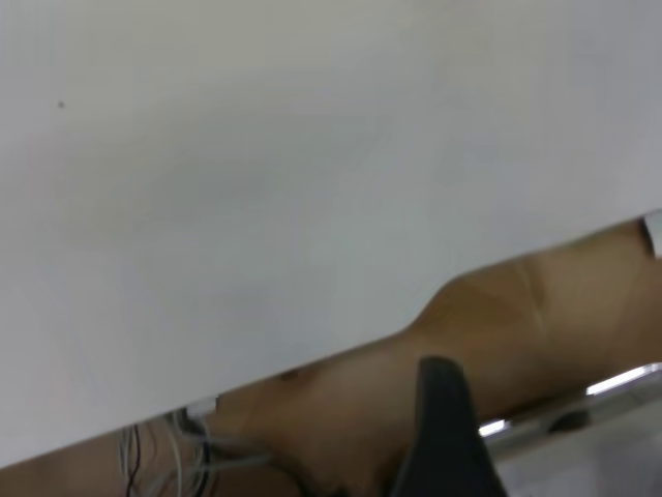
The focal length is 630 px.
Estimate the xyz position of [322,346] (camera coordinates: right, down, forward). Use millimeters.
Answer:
(-11, 64, 450)

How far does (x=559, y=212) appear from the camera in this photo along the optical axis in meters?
0.47

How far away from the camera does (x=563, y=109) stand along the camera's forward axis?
483 mm

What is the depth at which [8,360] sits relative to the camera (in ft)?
1.46

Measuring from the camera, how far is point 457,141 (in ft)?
1.57

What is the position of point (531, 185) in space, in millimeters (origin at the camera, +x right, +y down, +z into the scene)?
(143, -52, 472)

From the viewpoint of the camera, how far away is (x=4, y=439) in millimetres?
437

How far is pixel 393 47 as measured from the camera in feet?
1.61

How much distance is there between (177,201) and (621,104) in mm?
341

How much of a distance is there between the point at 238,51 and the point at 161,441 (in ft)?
2.28

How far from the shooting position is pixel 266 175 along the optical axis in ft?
1.55

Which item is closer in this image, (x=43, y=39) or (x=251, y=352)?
(x=251, y=352)

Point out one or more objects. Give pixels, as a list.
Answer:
- brown floor (517,321)

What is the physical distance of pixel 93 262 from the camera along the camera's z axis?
45.9 cm

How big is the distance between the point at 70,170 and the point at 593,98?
0.39 metres

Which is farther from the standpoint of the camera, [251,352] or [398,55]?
[398,55]

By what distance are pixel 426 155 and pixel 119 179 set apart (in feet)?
0.75
